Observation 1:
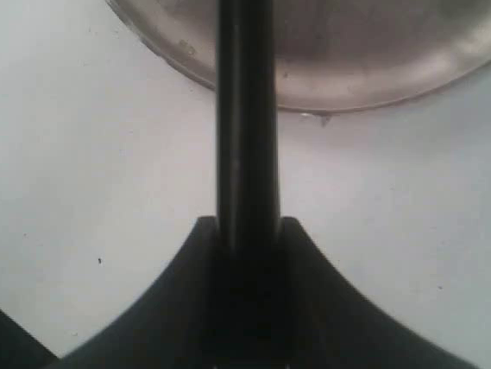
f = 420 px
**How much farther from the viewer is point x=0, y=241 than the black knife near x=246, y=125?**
Approximately 0.160 m

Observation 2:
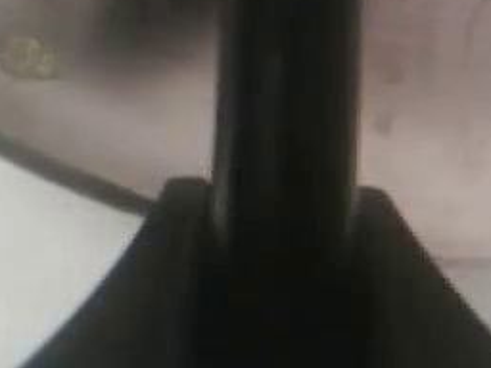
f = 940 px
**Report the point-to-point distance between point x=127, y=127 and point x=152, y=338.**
Approximately 0.059 m

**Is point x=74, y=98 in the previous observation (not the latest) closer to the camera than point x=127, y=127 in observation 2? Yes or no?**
No

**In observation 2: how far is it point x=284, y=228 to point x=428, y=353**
Approximately 0.023 m

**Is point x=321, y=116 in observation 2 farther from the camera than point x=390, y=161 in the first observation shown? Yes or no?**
No

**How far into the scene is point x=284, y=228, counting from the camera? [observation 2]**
Approximately 0.101 m

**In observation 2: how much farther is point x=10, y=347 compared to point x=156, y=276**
Approximately 0.057 m

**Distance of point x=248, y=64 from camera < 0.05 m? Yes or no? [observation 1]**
No

